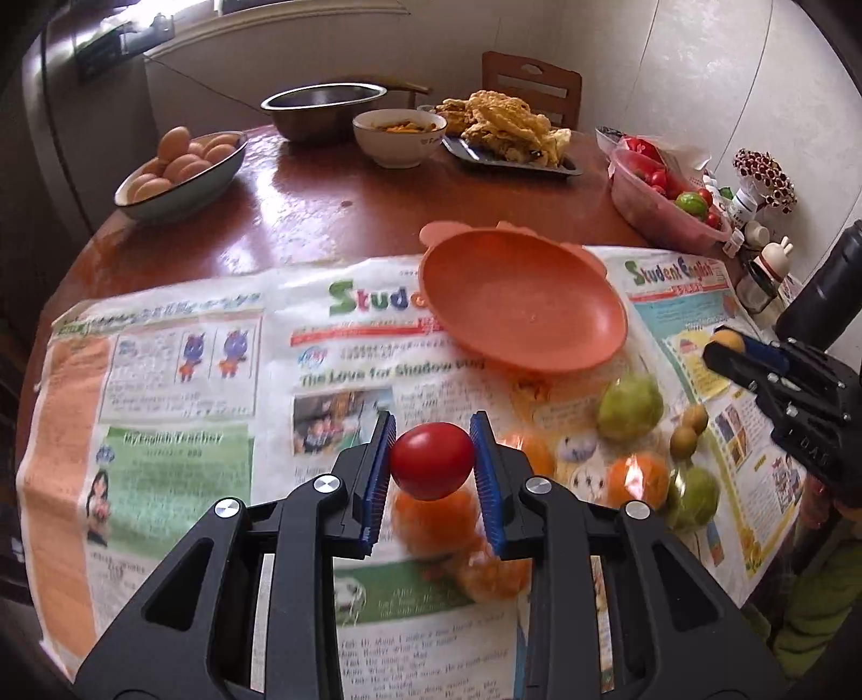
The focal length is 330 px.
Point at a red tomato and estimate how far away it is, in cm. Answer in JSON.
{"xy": [432, 457], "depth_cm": 9.2}
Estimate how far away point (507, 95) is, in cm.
87.9
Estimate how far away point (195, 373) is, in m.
0.180
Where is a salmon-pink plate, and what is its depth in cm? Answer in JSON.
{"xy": [522, 300], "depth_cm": 24.7}
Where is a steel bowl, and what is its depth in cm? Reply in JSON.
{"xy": [312, 112], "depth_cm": 33.2}
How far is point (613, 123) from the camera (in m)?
0.842
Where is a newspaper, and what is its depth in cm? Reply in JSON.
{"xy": [181, 397], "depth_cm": 17.0}
